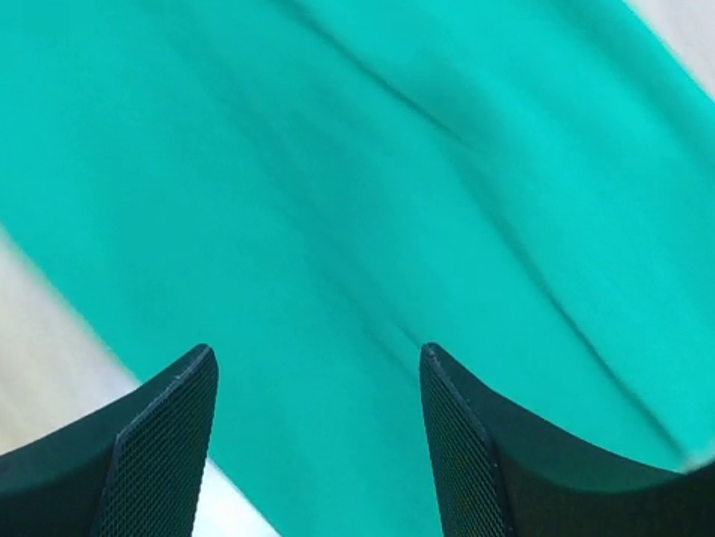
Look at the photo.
Please report the distance between the lens and the point at [600, 300]. [mm] A rough figure will do.
248 millimetres
Judging from the image, how far is the point at [311, 261] from the point at [357, 393], in mm? A rough figure will do.
60 millimetres
what depth is the point at [495, 95] at
[mm] A rough figure will do.
236 millimetres
From this vantage point, how far off is the point at [311, 261], in mm? A rough figure will do.
245 millimetres
Compute the depth of the point at [357, 393] in camera coordinates. [mm] A rough figure will do.
251 millimetres
Not the pixel distance, the real one: how far is the point at [144, 344] from the point at [495, 95], in mm? A rough figure will do.
177 millimetres
Tell me the distance between the camera and the point at [144, 344]. [mm] A rough figure will do.
245 millimetres
